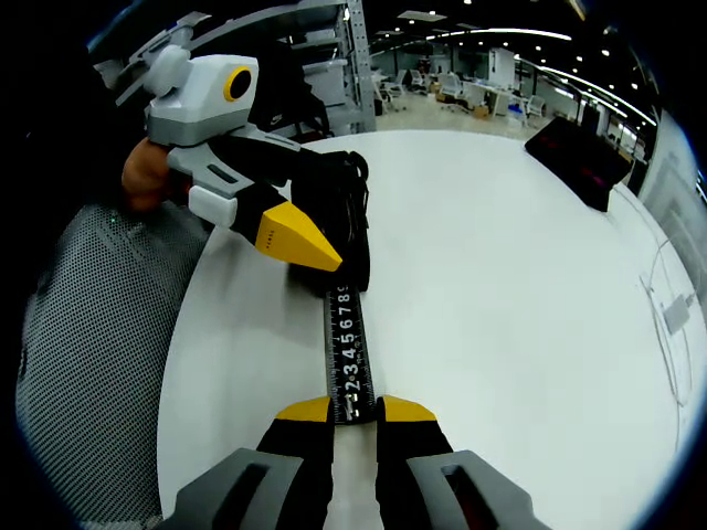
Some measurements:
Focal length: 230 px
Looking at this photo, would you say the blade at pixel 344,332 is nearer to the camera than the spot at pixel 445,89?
Yes
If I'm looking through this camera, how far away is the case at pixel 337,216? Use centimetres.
Estimated at 14.8 centimetres.
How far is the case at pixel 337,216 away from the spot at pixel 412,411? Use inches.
About 4.7 inches, straight-line.
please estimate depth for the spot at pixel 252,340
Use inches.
The depth is 6.1 inches.
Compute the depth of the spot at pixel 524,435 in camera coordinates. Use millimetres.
The camera is 92 millimetres from the spot at pixel 524,435.
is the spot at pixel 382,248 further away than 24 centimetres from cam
No
